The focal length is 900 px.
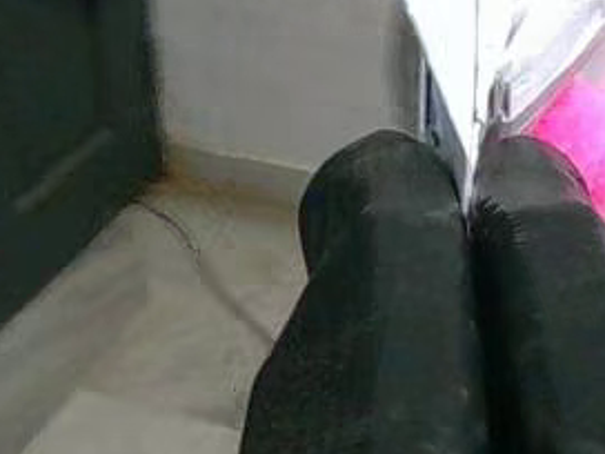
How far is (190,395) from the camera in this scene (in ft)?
3.707

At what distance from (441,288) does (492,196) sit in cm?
1.9

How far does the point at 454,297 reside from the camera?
0.066 metres

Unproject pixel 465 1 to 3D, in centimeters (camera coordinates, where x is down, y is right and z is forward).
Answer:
(-2.5, 1.8, 9.8)

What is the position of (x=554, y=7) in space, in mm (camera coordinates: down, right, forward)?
(-27, 31, 107)

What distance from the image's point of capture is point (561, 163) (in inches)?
3.69

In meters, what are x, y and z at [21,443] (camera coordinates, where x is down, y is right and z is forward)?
(0.244, -0.318, 1.082)

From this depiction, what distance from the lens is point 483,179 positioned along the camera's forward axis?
0.088 meters

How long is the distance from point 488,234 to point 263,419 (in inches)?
1.00

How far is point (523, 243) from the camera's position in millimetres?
71

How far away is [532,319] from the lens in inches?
2.52

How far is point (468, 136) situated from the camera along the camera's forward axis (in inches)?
3.62

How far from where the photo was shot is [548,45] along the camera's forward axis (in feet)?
0.350

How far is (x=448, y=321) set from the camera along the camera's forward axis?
6.4 centimetres
